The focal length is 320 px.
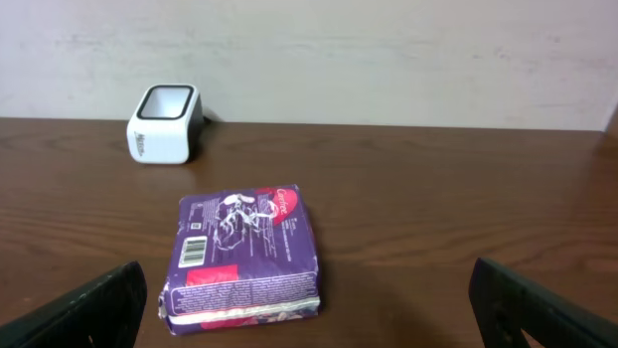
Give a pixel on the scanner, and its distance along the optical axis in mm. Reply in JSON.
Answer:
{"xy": [166, 124], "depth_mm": 440}

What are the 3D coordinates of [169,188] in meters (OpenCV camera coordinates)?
(-0.183, 0.019, 0.419)

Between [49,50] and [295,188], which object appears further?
[49,50]

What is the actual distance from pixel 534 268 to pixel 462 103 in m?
0.35

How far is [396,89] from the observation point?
1.850 feet

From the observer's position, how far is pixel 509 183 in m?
0.44

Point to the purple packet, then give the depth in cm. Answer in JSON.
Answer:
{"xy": [244, 256], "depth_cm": 23.7}

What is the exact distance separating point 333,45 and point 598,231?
0.42 meters

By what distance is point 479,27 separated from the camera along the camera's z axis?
1.668 ft

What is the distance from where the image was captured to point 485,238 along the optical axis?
0.35m

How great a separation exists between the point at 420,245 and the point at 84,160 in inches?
19.12

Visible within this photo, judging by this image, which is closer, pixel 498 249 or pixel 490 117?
pixel 498 249

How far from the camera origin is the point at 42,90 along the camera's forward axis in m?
0.57

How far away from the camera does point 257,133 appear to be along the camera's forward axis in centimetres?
56.4

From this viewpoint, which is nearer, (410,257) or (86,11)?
(410,257)

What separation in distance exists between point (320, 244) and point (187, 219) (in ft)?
0.45

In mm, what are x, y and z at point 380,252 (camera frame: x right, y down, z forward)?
(72, 79, 329)

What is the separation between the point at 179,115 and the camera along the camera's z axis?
17.81 inches

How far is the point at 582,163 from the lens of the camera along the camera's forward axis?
484mm
